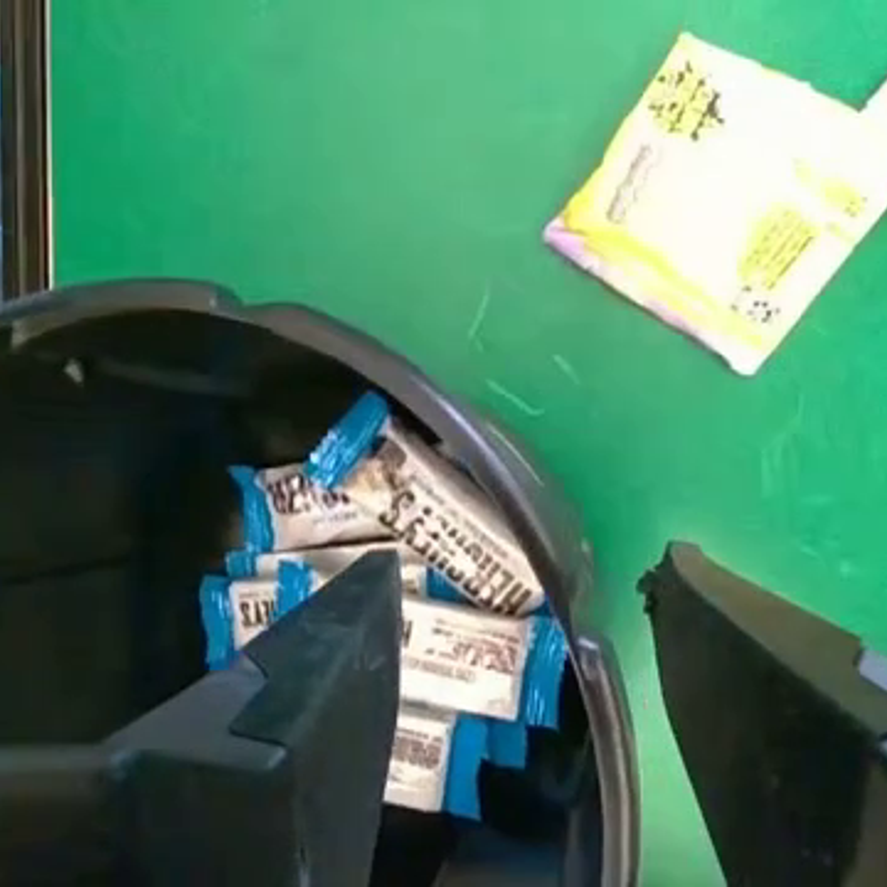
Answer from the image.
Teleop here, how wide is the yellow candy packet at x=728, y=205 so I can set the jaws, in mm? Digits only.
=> 77
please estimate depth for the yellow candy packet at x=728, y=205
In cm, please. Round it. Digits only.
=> 24
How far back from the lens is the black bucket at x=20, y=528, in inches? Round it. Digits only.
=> 9
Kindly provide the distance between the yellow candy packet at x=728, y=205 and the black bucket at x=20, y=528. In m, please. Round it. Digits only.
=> 0.22
